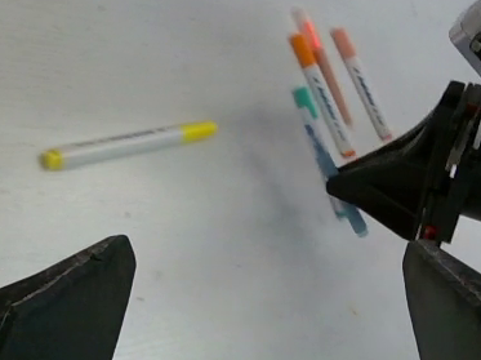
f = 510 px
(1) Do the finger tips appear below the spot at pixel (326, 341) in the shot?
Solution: No.
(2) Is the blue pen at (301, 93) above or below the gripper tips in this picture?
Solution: The blue pen at (301, 93) appears above the gripper tips in the picture.
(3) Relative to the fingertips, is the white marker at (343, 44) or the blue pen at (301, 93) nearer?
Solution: It's the blue pen.
